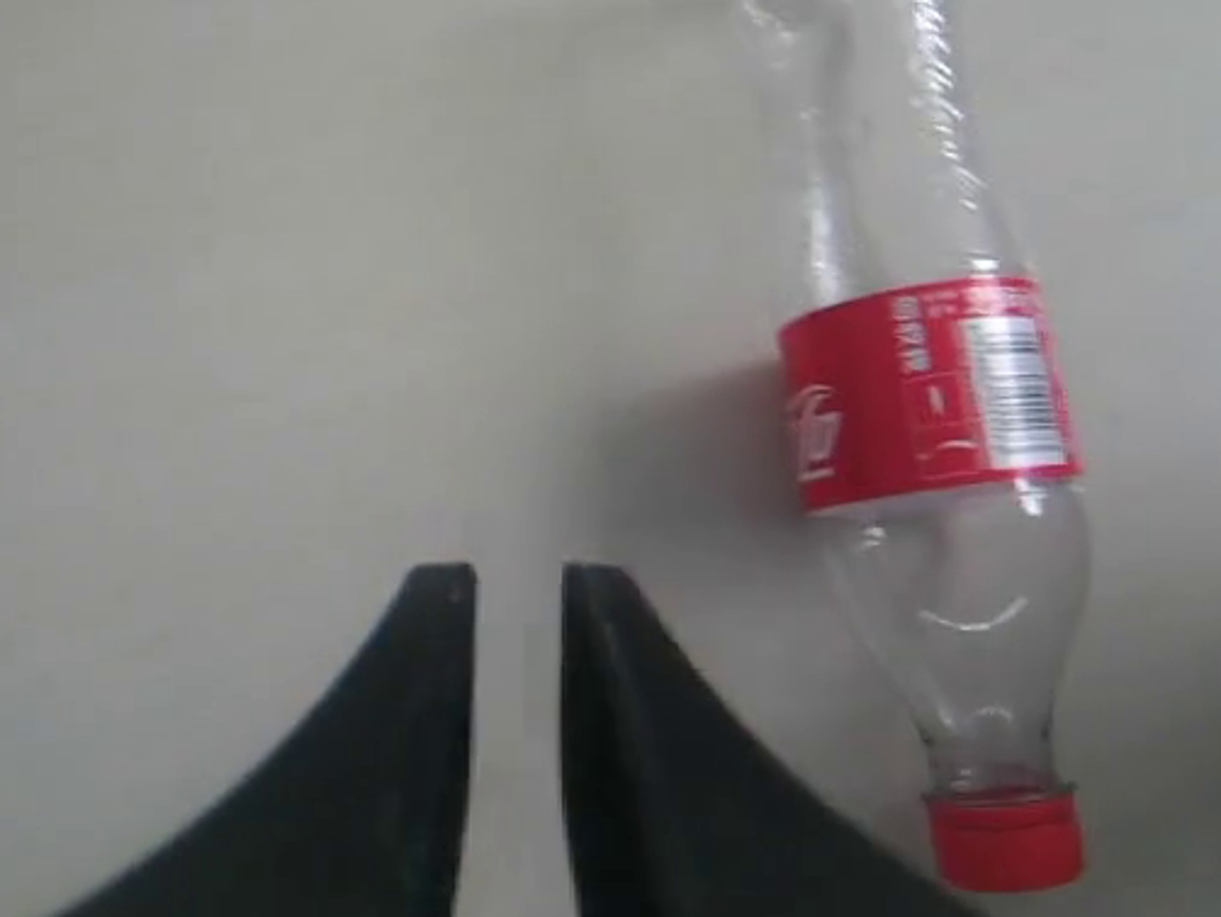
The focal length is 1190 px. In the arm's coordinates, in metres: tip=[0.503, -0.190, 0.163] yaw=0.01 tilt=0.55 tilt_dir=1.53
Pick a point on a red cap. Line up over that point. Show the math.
Red cap: at (1022, 845)
Going straight down, the gripper lands at: (504, 599)
Gap right in the image ≈ 0.107 m
Gap up in the image ≈ -0.048 m
Image right, in the arm's axes = (cos(yaw), sin(yaw)) = (cos(0.01), sin(0.01)) = (1.000, 0.010)
Image up, in the arm's axes = (-sin(yaw), cos(yaw)) = (-0.010, 1.000)
Move = gap right × image right + gap up × image up = 0.107 × (1.000, 0.010) + (-0.048) × (-0.010, 1.000) = (0.107, -0.047) m
Target = tip + move = (0.503, -0.190) + (0.107, -0.047) = (0.610, -0.237) m
Distance to move = √(0.107² + (-0.047)²) = 0.117 m
Lined up before moving (within 0.02 m)? 0.117 ≥ 0.02, so no
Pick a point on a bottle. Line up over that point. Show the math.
Bottle: at (937, 456)
Going straight down, the gripper lands at: (504, 599)
Gap right in the image ≈ 0.091 m
Gap up in the image ≈ 0.032 m
Image right, in the arm's axes = (cos(yaw), sin(yaw)) = (cos(0.01), sin(0.01)) = (1.000, 0.010)
Image up, in the arm's axes = (-sin(yaw), cos(yaw)) = (-0.010, 1.000)
Move = gap right × image right + gap up × image up = 0.091 × (1.000, 0.010) + 0.032 × (-0.010, 1.000) = (0.091, 0.033) m
Target = tip + move = (0.503, -0.190) + (0.091, 0.033) = (0.594, -0.157) m
Distance to move = √(0.091² + 0.033²) = 0.097 m
Lined up before moving (within 0.02 m)? 0.097 ≥ 0.02, so no
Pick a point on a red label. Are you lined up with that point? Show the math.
Red label: at (925, 387)
Going straight down, the gripper lands at: (504, 599)
Gap right in the image ≈ 0.090 m
Gap up in the image ≈ 0.047 m
Image right, in the arm's axes = (cos(yaw), sin(yaw)) = (cos(0.01), sin(0.01)) = (1.000, 0.010)
Image up, in the arm's axes = (-sin(yaw), cos(yaw)) = (-0.010, 1.000)
Move = gap right × image right + gap up × image up = 0.090 × (1.000, 0.010) + 0.047 × (-0.010, 1.000) = (0.090, 0.048) m
Target = tip + move = (0.503, -0.190) + (0.090, 0.048) = (0.593, -0.142) m
Distance to move = √(0.090² + 0.048²) = 0.102 m
Lined up (within 0.02 m)? 0.102 ≥ 0.02, so no
